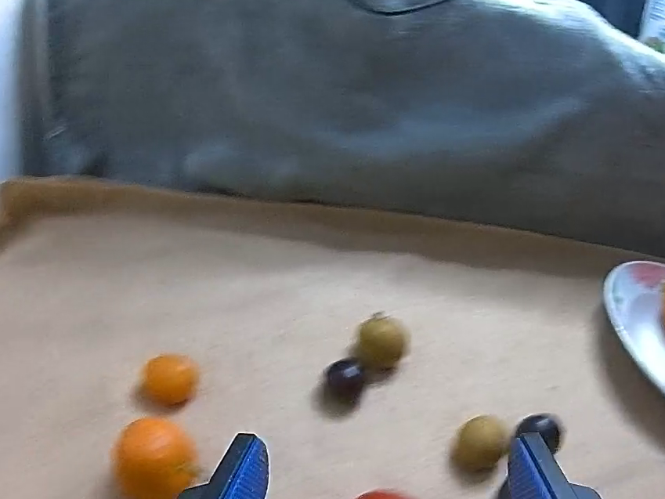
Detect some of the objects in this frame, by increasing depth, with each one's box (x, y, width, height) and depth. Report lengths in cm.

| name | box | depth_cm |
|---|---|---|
| orange fruit | [141, 354, 58, 53] | 21.1 |
| brown round fruit | [452, 415, 58, 57] | 21.7 |
| dark purple grape | [515, 414, 47, 40] | 22.8 |
| dark purple grape | [324, 358, 41, 44] | 23.4 |
| brown round fruit | [354, 314, 55, 56] | 25.3 |

